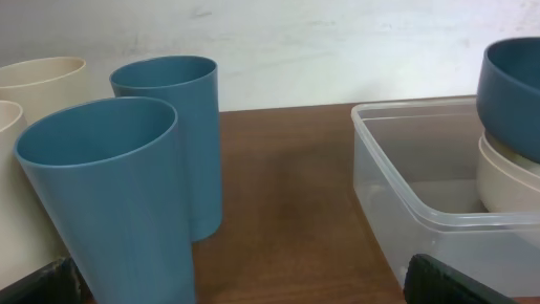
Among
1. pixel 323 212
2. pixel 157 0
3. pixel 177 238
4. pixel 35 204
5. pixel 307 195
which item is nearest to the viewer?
pixel 177 238

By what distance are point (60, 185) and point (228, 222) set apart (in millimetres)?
218

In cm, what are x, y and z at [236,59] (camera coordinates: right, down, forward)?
(-6.0, -16.4, 59.9)

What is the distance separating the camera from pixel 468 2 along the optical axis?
1.931 ft

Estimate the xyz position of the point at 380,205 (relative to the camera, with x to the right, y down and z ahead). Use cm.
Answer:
(9.9, 4.9, 31.4)

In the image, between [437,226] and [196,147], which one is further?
[196,147]

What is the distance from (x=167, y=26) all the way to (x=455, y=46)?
0.505 m

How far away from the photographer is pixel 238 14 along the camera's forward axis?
1.844 feet

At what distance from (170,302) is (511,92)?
0.960ft

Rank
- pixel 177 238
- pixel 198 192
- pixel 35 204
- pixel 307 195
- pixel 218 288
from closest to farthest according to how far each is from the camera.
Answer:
1. pixel 177 238
2. pixel 35 204
3. pixel 218 288
4. pixel 198 192
5. pixel 307 195

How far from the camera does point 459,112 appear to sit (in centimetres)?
37.8

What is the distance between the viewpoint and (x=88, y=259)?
193mm

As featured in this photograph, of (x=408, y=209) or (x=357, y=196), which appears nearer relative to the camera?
(x=408, y=209)

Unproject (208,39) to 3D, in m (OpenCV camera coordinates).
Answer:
(-0.107, -0.193, 0.577)

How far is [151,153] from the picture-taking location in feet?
0.579

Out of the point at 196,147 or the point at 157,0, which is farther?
the point at 157,0

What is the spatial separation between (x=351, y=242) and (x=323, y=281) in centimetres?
5.7

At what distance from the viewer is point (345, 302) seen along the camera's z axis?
0.921 feet

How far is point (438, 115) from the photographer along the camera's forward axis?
379mm

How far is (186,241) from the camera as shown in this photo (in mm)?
233

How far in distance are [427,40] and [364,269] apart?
468mm

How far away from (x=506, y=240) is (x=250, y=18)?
1.561 ft

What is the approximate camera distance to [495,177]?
0.327m
